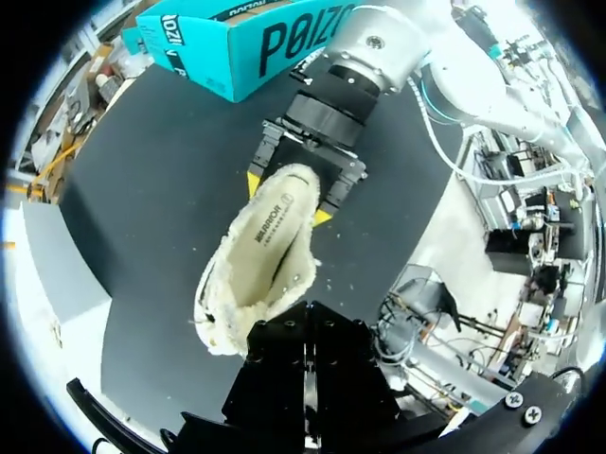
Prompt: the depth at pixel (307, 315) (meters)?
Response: 0.091 m or so.

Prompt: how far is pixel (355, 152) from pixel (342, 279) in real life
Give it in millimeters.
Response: About 204 mm, straight-line.

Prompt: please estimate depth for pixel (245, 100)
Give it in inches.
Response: Depth: 10.2 in.

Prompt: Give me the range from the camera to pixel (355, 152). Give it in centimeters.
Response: Depth: 30.4 cm.

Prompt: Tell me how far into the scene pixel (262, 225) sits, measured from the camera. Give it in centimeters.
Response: Estimated at 23.9 cm.

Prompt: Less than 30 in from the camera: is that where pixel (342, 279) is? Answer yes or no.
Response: yes

